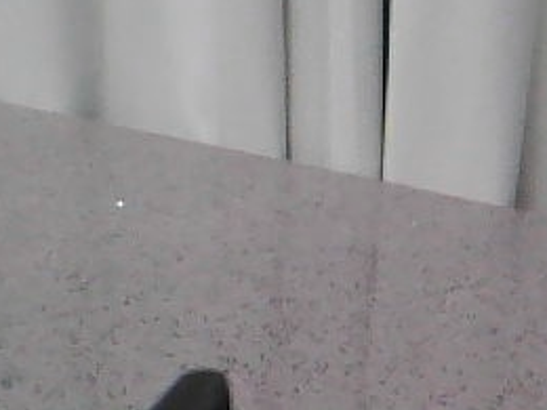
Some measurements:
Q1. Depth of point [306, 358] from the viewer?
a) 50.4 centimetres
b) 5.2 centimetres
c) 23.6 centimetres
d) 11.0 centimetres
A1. a

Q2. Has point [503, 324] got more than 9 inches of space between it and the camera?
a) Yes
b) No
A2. a

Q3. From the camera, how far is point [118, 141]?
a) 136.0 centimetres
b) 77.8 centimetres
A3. b

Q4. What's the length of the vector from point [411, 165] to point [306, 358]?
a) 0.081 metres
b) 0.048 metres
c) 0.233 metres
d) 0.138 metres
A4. c

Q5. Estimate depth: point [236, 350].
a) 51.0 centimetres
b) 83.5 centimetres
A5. a

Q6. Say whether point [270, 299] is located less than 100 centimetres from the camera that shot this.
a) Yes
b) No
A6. a

